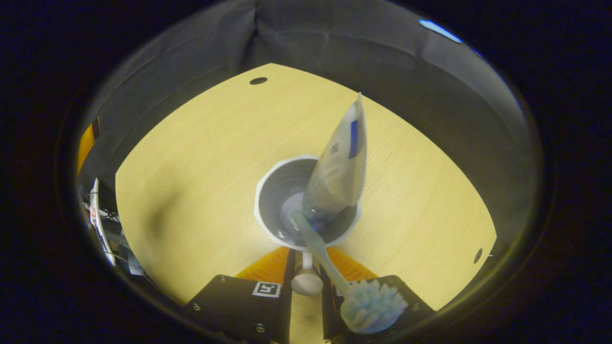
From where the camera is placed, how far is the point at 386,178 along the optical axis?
227 mm

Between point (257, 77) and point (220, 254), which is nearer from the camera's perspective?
point (220, 254)

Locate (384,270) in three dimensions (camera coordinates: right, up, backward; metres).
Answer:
(0.111, -0.153, -0.159)

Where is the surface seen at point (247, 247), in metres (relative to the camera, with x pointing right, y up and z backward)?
(-0.075, -0.103, -0.167)

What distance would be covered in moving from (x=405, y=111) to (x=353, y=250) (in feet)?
1.26

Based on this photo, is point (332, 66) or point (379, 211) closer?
point (379, 211)

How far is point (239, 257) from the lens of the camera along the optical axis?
158mm

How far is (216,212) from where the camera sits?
0.605 ft

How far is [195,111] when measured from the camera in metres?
0.28

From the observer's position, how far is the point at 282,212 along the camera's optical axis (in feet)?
0.54

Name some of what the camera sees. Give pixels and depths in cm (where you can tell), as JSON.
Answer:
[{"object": "toothpaste tube", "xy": [342, 167]}, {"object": "light wooden desktop", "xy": [201, 143], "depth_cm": 23.8}, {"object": "pale green toothbrush", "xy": [370, 306]}, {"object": "white cup", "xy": [272, 196]}]

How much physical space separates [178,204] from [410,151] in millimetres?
440

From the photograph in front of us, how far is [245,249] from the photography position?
165 mm

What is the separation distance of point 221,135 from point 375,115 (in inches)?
12.61

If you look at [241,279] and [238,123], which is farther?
[238,123]

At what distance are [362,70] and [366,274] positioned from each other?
48.4 centimetres

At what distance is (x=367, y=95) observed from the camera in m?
0.36

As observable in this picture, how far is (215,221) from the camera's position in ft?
0.58
